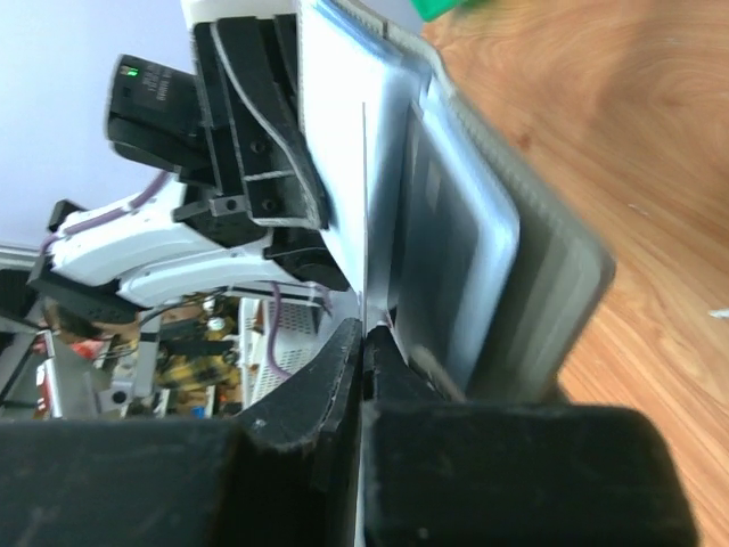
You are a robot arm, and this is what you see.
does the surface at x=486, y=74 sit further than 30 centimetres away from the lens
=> Yes
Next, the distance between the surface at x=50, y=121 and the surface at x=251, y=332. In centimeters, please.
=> 51.3 centimetres
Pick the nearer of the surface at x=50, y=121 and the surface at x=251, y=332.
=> The surface at x=50, y=121
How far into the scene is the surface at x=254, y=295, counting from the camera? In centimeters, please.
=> 84.3 centimetres
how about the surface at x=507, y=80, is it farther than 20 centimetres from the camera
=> Yes
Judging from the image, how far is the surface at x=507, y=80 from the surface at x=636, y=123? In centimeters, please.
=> 16.4 centimetres
